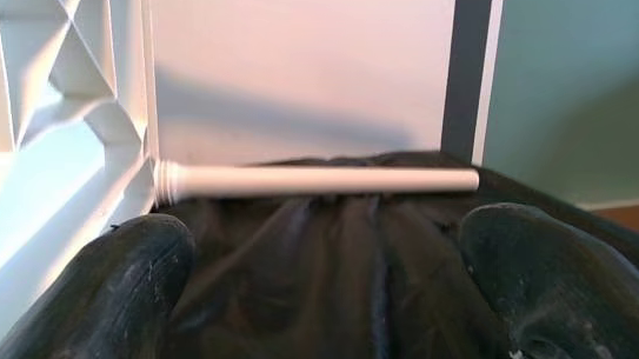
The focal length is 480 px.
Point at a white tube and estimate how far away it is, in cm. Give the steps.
Pixel: (315, 181)
Edges: (153, 181), (473, 169)
Apparent size = sqrt((473 - 153)^2 + (181 - 169)^2) = 320 px
Physical size ≈ 35.5 cm
Depth = focal length * physical size / apparent size = 480 * 35.5 / 320 = 53.2 cm
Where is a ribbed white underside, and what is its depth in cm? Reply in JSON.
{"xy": [44, 38], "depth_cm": 24.5}
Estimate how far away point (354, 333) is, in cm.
29.9
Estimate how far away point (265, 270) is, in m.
0.367
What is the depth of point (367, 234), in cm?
43.6
